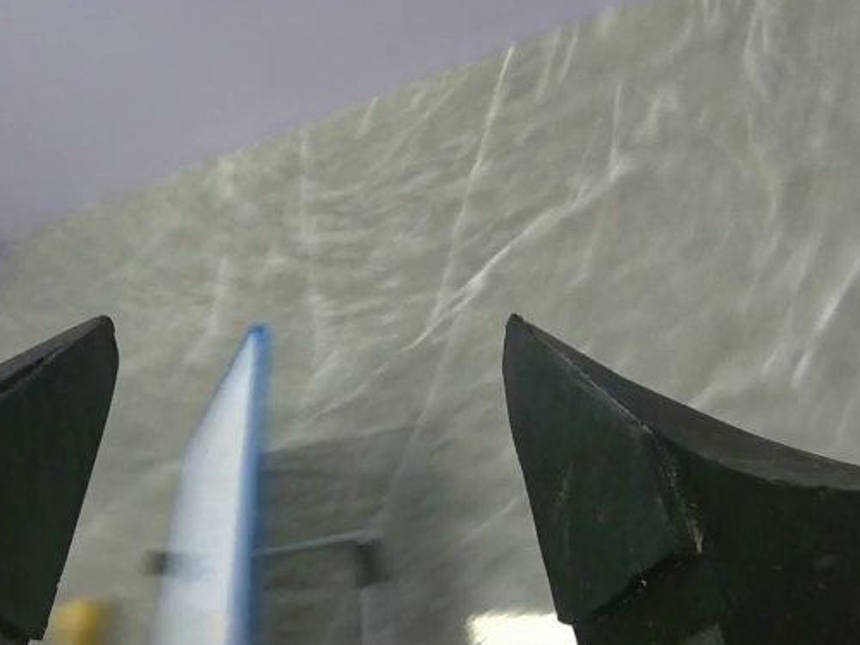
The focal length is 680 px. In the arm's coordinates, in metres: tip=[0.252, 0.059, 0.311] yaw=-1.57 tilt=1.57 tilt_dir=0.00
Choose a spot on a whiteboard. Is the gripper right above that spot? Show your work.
Whiteboard: pixel (217, 516)
Where the gripper would land: (656, 607)
Offset right in the image: about -0.189 m
Offset up in the image: about 0.043 m
Image right, in the arm's axes = (cos(yaw), sin(yaw)) = (cos(-1.57), sin(-1.57)) = (0.001, -1.000)
Image up, in the arm's axes = (-sin(yaw), cos(yaw)) = (1.000, 0.001)
Move = offset right * image right + offset up * image up = -0.189 * (0.001, -1.000) + 0.043 * (1.000, 0.001) = (0.043, 0.189) m
Target = tip + move = (0.252, 0.059) + (0.043, 0.189) = (0.295, 0.248) m
Length of the move = sqrt(0.043^2 + 0.189^2) = 0.194 m
Lined up (within 0.02 m)? 0.194 >= 0.02, so no
